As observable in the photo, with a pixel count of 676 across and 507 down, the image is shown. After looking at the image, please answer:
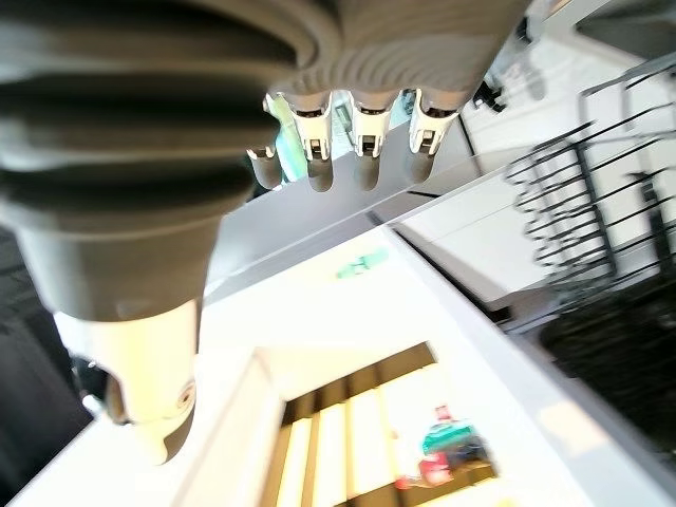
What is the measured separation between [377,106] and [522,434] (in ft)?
0.634

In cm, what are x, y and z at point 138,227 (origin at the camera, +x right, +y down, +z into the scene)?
(-2.6, -0.6, 4.8)

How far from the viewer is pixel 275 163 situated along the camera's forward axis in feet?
0.651

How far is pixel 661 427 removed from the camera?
0.224m

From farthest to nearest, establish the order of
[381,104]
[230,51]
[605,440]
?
[605,440], [381,104], [230,51]

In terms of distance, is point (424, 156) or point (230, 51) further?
point (424, 156)

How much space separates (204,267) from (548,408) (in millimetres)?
205

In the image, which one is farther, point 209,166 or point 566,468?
point 566,468

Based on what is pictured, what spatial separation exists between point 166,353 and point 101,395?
0.045 feet

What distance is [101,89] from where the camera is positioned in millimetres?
39

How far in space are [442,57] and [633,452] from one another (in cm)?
18.4

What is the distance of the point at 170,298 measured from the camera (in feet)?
0.198

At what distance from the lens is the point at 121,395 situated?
65mm

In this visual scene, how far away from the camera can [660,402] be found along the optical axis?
9.38 inches

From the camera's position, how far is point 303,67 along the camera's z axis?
53 mm

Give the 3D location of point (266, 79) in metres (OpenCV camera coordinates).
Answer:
(-0.008, -0.028, 0.049)

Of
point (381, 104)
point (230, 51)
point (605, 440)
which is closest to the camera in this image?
point (230, 51)

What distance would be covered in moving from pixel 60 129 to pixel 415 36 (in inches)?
2.33

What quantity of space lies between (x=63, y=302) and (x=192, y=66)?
4.3 centimetres

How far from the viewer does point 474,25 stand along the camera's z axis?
6.0 cm

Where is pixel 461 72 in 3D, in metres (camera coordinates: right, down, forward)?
(0.030, -0.043, 0.073)

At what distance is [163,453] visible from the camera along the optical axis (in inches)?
3.08

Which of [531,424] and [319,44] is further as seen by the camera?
[531,424]
